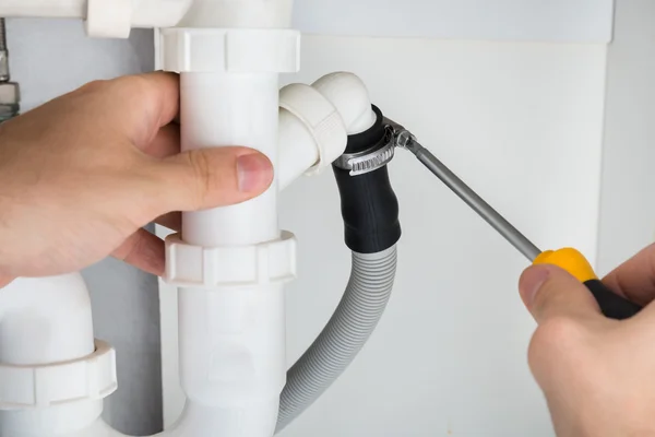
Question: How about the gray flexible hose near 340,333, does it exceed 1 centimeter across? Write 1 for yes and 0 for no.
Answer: 1

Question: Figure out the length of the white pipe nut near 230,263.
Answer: Approx. 5.4 centimeters.

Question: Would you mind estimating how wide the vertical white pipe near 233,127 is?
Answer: Approx. 3.9 centimeters.

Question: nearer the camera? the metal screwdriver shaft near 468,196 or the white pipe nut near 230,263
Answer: The white pipe nut.

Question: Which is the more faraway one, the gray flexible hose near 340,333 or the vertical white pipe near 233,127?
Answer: The gray flexible hose.

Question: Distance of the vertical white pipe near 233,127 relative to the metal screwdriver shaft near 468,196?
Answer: Approx. 17.4 centimeters.

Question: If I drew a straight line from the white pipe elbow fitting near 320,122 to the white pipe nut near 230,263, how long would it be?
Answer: Approx. 7.9 centimeters.

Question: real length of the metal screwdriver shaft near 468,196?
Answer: Approx. 9.6 centimeters.

